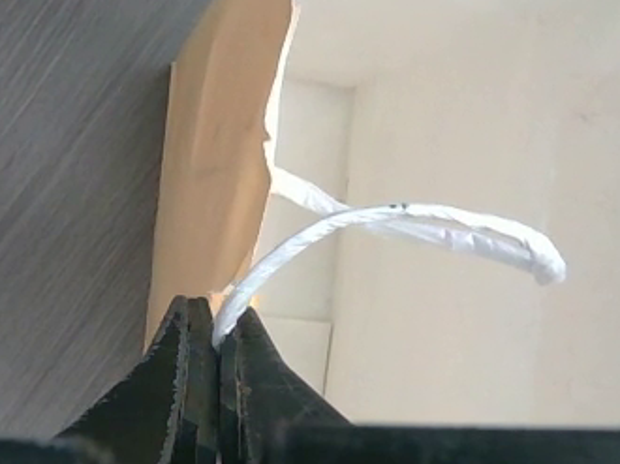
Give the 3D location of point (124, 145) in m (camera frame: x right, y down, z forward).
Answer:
(-0.105, -0.049, 0.410)

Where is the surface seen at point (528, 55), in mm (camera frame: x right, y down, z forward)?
(72, -59, 252)

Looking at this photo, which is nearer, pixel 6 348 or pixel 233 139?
pixel 233 139

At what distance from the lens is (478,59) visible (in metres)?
0.278

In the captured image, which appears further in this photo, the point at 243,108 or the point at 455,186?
the point at 455,186

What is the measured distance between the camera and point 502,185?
0.270 meters

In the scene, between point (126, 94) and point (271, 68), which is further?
point (126, 94)

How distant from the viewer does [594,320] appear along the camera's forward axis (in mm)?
223

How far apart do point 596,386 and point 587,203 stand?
5.4 centimetres

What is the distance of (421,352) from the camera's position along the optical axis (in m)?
0.329

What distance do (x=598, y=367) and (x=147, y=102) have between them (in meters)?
0.282

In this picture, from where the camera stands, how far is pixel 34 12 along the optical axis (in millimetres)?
392

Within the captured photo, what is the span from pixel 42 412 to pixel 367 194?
0.719ft

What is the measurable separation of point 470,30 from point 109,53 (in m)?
0.221

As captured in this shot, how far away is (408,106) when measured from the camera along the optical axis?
35.1 cm

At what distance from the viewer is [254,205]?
17.6 centimetres

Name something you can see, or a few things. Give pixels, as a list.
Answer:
- bag handle (418, 226)

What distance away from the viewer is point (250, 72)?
0.616 ft
